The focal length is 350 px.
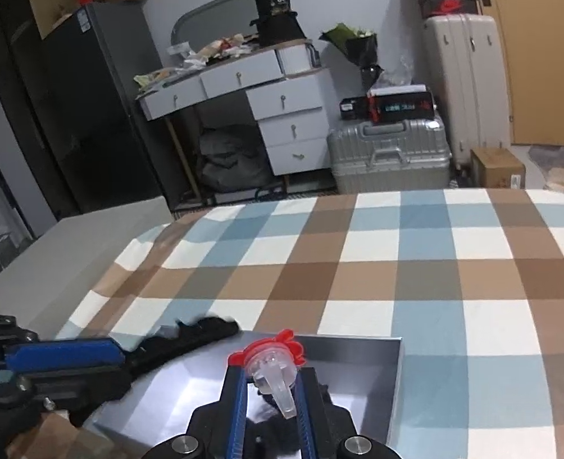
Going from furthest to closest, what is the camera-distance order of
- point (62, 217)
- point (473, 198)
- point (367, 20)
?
point (62, 217) → point (367, 20) → point (473, 198)

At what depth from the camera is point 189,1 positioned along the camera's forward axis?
1771 millimetres

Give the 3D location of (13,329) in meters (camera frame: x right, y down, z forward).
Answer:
(-0.142, 0.046, 0.137)

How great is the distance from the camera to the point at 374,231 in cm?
41.4

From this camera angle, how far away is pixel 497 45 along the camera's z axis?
1073mm

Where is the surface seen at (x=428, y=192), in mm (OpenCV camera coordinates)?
(211, -60, 470)

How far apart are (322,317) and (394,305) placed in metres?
0.07

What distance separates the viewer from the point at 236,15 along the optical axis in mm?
1715

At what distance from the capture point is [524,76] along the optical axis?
1.47m

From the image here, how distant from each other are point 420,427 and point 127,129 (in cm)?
202.2

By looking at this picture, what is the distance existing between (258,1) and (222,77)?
0.42 m

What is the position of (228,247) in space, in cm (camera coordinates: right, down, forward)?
(-7.4, 2.5, 47.7)

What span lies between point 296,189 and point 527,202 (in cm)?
142.7

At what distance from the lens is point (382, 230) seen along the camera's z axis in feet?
1.34

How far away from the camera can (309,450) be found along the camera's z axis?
0.241 feet

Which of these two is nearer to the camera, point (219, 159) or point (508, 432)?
point (508, 432)

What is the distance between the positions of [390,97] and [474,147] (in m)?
0.47

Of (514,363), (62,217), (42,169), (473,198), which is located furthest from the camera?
(62,217)

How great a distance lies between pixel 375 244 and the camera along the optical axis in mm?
390

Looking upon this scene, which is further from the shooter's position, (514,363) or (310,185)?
(310,185)

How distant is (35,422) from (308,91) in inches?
62.47

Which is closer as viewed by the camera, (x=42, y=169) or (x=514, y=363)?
(x=514, y=363)

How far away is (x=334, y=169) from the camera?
1.40 metres
